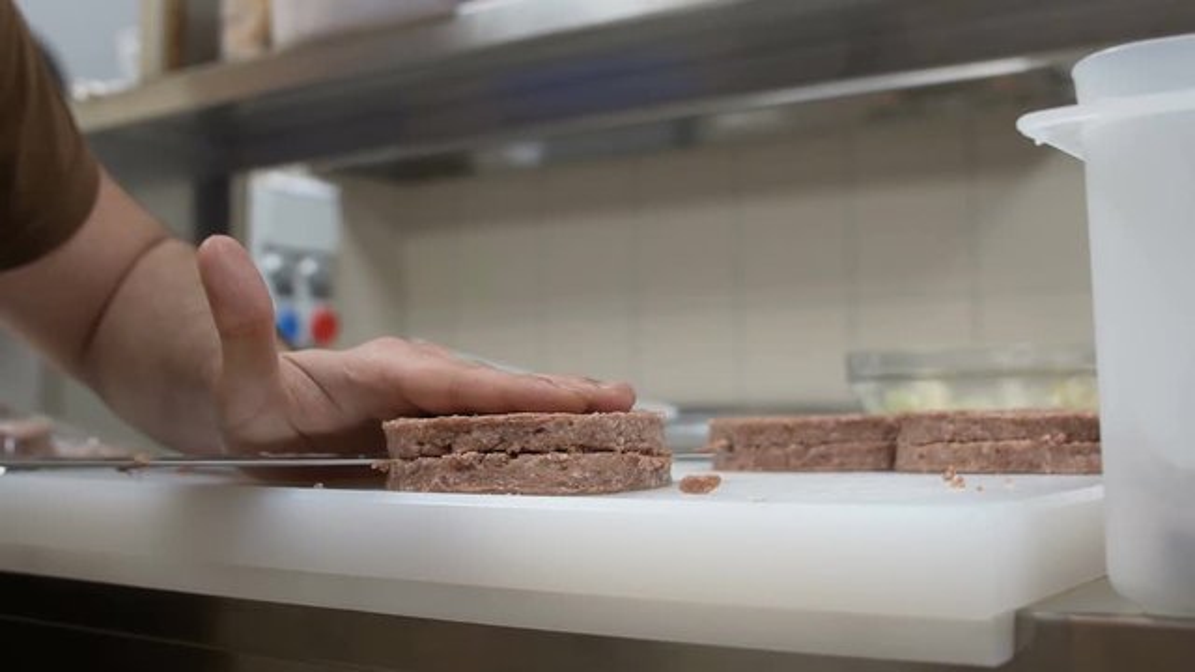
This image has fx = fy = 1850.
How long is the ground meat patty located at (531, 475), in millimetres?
roughly 110 millimetres

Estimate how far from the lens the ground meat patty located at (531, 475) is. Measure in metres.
roughly 0.720 metres

